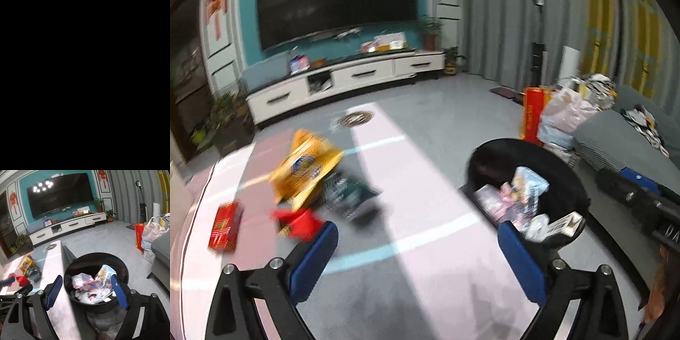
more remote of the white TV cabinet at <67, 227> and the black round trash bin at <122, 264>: white TV cabinet
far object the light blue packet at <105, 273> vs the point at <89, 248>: point at <89, 248>
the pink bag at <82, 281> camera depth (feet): 0.9
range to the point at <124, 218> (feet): 6.7
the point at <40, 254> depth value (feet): 1.6
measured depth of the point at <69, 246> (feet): 4.7
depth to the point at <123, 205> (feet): 5.9
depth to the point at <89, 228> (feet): 6.7
